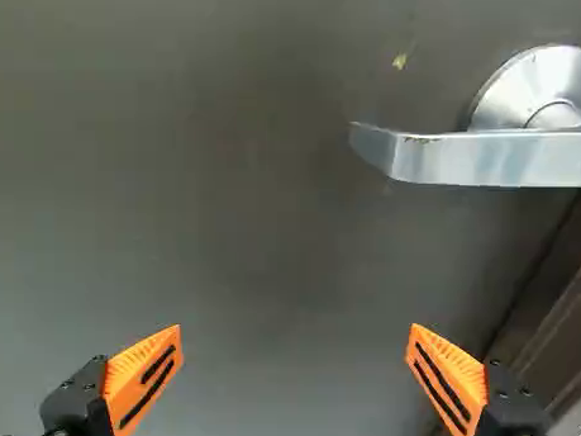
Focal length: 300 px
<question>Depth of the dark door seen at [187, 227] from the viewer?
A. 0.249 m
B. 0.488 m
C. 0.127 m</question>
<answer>A</answer>
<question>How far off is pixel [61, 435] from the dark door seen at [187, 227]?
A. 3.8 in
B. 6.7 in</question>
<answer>B</answer>
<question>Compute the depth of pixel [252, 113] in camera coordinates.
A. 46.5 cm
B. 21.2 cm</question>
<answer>B</answer>
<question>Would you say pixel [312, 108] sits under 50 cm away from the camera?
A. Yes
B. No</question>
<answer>A</answer>
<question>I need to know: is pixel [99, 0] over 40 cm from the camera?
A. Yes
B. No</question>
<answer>B</answer>
